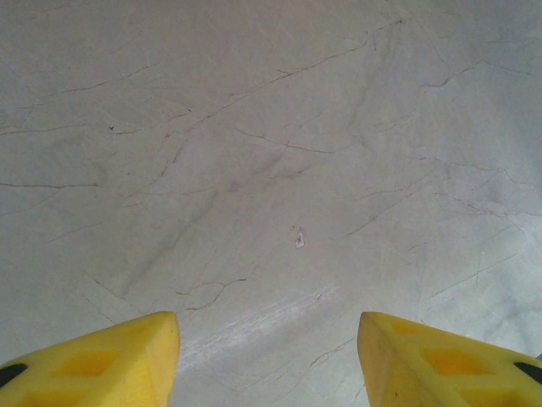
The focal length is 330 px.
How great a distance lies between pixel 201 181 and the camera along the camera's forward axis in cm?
16.4

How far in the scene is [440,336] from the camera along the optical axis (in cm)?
7.4

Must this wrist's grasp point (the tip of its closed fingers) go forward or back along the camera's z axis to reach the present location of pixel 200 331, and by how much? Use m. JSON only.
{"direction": "forward", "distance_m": 0.071}

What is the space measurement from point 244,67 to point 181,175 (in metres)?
0.066

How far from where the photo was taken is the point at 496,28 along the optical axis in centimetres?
25.7

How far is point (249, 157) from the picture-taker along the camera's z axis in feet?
0.573

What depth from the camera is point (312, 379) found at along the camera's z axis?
7.45 inches

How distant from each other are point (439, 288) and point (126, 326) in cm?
21.8

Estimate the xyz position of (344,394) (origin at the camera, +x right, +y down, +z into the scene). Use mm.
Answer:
(47, 114, 198)

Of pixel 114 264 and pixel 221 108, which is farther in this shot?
pixel 221 108

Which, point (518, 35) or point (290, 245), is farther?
point (518, 35)

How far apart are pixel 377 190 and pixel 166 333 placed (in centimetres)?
16.3

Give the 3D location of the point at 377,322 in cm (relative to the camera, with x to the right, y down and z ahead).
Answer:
(2.7, 2.9, 8.0)

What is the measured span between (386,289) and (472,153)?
12.4cm

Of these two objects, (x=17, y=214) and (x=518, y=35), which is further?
(x=518, y=35)

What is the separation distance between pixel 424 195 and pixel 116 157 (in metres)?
0.192

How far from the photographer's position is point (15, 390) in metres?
0.055

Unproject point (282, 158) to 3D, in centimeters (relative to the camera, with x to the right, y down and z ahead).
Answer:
(0.9, -2.5, 18.2)

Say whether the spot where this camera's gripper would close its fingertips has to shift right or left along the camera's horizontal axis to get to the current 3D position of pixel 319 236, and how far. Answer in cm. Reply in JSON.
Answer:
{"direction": "right", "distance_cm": 3.0}

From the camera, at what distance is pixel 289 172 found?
0.184m

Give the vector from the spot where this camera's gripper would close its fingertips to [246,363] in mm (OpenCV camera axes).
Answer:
(-11, 48, 81)

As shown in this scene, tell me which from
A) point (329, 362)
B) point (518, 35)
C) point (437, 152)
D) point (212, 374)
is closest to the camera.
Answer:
point (212, 374)

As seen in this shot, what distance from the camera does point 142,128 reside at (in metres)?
0.154

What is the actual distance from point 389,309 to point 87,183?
0.614 feet

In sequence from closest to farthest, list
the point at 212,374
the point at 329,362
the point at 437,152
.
the point at 212,374, the point at 329,362, the point at 437,152

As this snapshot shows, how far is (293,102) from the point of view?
0.185 metres

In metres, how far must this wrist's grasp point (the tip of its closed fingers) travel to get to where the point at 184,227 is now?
0.083
